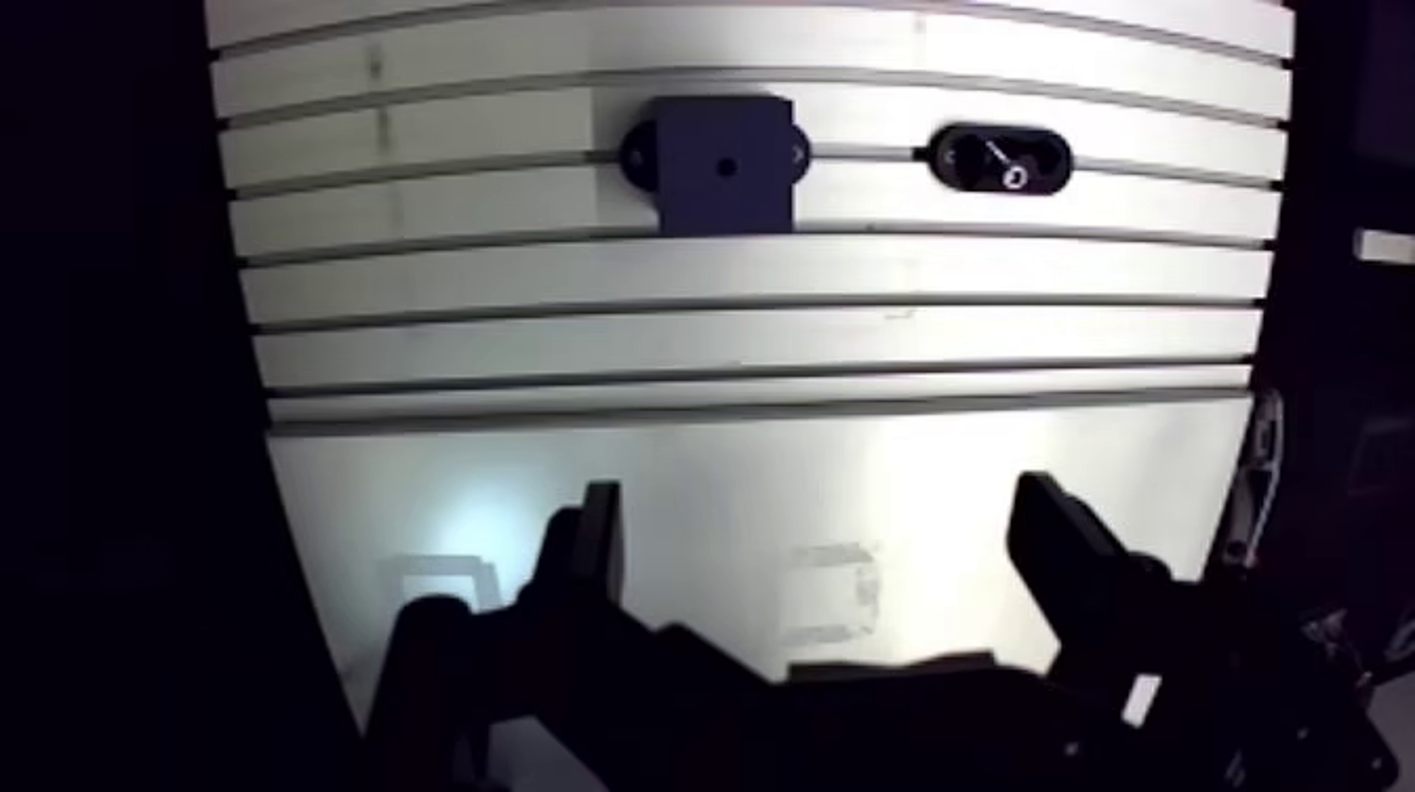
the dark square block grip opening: 7 cm
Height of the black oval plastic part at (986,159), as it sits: 5 cm
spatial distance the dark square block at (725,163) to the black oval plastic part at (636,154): 7 cm
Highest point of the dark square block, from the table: 7 cm
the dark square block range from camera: 43 cm
